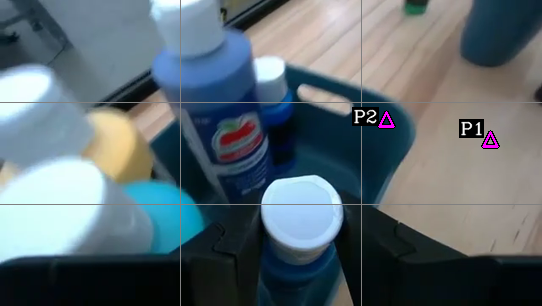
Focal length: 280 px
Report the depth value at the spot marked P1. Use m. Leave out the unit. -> 0.251
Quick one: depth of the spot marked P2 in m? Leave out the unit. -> 0.184
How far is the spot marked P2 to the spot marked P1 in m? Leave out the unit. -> 0.143
